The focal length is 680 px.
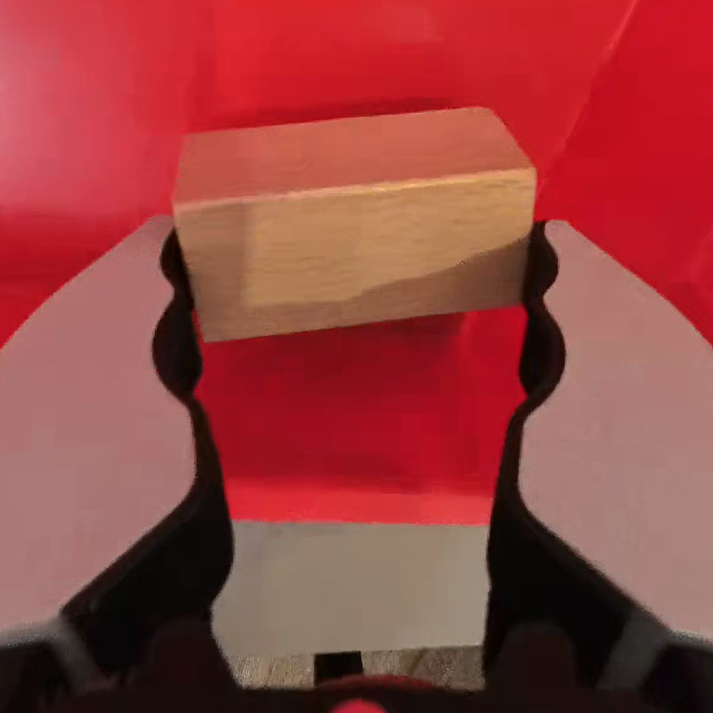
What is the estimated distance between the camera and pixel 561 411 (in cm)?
8.4

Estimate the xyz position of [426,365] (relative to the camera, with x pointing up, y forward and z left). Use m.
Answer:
(-0.001, 0.190, -0.020)

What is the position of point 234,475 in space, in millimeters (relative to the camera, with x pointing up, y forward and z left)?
(-24, 153, 26)

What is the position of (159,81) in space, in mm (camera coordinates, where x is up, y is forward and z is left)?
(57, 135, 40)

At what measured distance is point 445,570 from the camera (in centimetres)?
30.1

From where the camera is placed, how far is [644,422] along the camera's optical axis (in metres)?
0.083

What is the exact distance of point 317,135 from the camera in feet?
0.404

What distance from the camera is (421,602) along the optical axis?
31.8cm

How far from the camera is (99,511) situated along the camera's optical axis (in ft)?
0.241

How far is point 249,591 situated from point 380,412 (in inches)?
5.79

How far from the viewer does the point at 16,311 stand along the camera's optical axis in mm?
164

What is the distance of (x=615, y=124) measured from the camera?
0.466 ft

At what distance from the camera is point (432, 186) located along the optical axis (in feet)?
0.360
